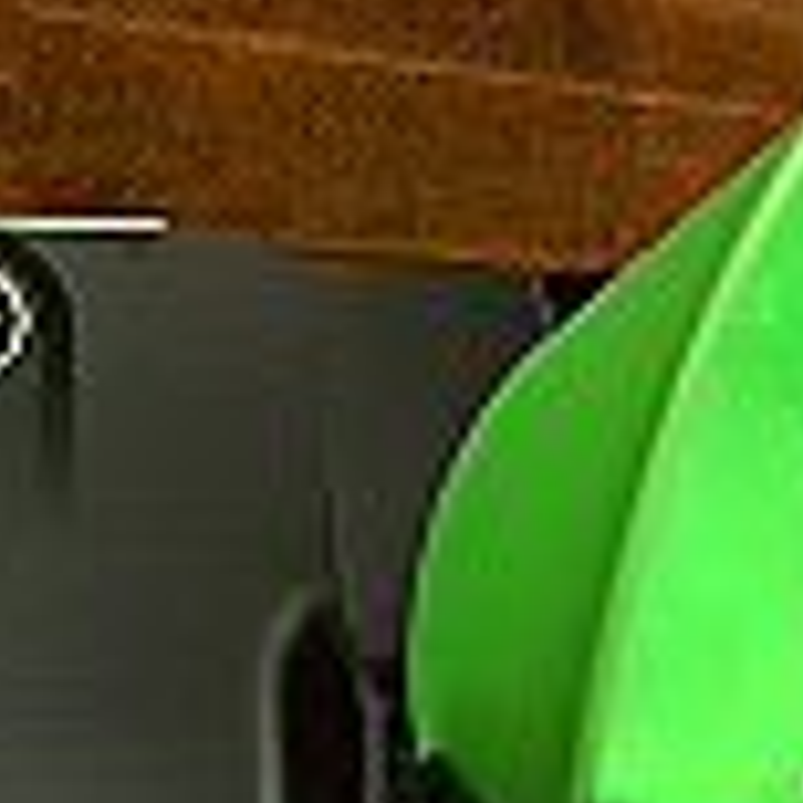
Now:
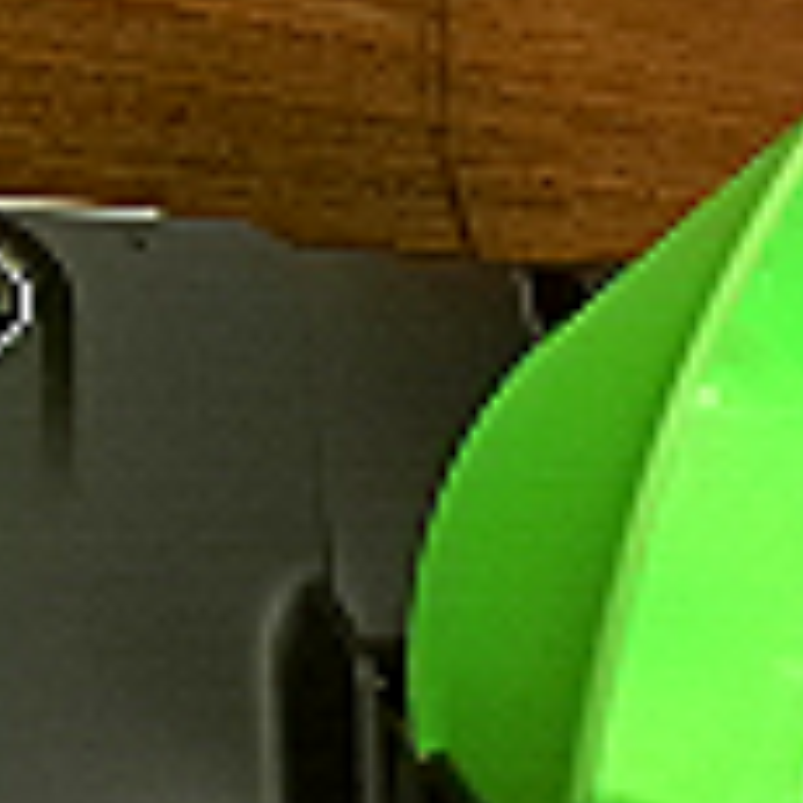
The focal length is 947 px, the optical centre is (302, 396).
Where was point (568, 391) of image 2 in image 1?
on the gripper
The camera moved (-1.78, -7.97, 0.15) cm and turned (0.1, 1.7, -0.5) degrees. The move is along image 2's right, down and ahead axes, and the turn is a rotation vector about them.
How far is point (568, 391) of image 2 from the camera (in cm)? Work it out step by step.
In image 1: it moves with the camera, so can't triangulate
Estimated depth ≈ 13.2 cm
